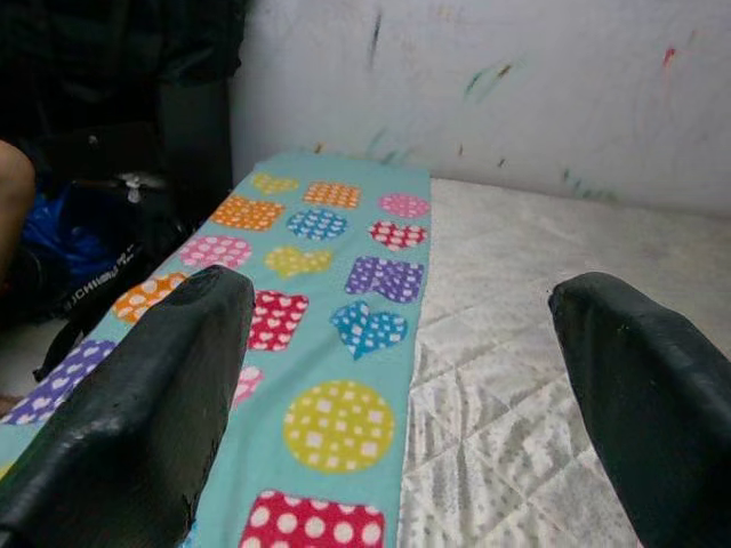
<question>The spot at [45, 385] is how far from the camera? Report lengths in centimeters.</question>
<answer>Approximately 56.7 cm</answer>
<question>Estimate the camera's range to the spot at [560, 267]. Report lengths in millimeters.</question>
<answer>Approximately 975 mm</answer>
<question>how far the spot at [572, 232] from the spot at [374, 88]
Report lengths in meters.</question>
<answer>Approximately 0.656 m</answer>
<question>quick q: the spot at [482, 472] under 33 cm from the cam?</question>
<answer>No</answer>
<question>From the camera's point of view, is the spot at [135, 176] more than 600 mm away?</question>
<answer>Yes</answer>
